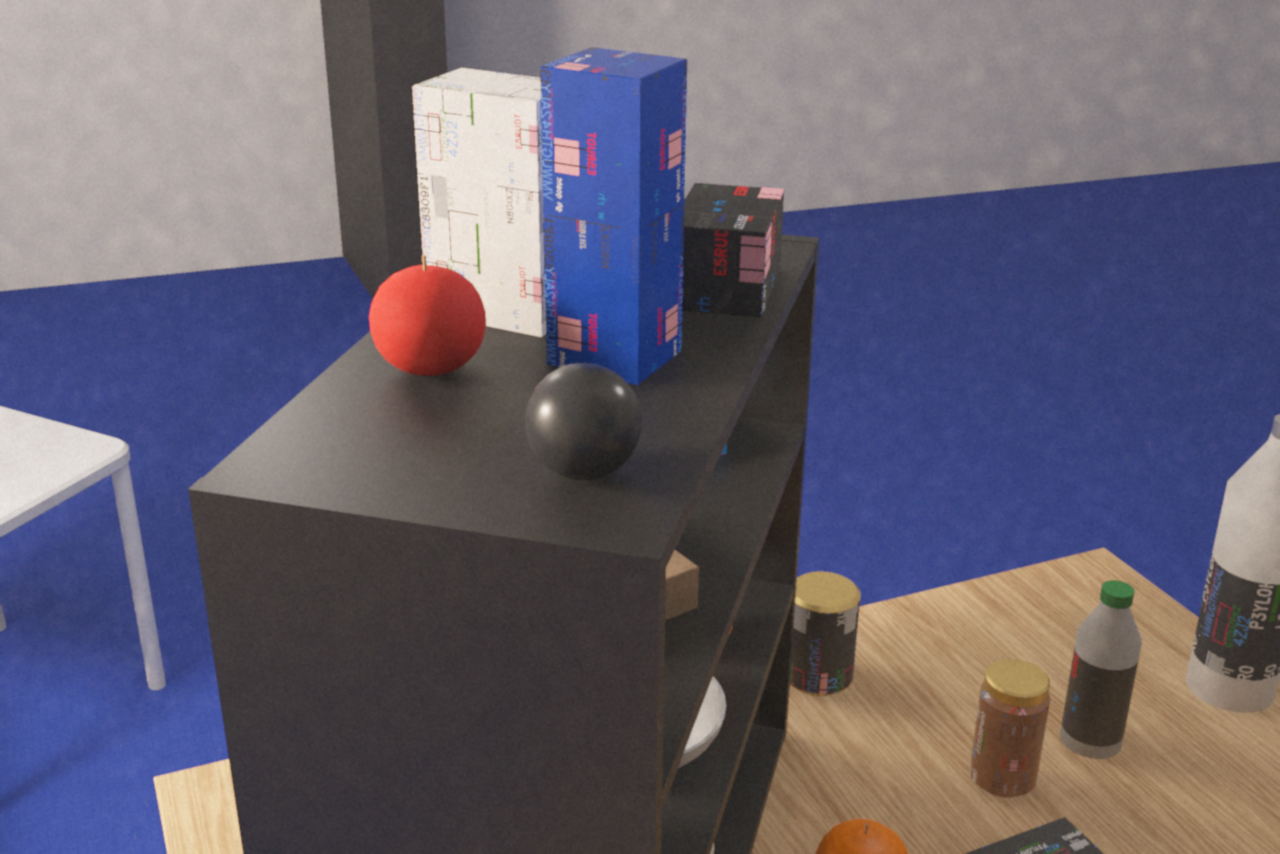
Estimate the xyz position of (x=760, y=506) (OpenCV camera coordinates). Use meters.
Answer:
(0.095, 0.063, 1.151)

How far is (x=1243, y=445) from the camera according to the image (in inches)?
131.63

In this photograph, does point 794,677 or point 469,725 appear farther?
point 794,677

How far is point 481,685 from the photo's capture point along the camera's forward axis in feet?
2.72

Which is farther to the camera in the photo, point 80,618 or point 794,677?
point 80,618

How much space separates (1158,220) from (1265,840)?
3.82 metres

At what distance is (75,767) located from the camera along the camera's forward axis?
7.565ft

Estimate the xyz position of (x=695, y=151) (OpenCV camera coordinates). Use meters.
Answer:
(0.178, -0.884, 4.662)

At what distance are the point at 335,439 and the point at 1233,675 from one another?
101.0cm

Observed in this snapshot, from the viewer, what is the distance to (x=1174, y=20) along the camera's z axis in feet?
16.50

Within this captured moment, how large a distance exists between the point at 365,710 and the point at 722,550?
1.083 ft

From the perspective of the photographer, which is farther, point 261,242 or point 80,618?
point 261,242

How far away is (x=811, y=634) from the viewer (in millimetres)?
1469

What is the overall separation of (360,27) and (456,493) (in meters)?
3.10

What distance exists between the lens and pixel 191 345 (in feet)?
12.52

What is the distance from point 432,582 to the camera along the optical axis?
2.643ft

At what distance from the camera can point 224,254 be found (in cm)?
431.6
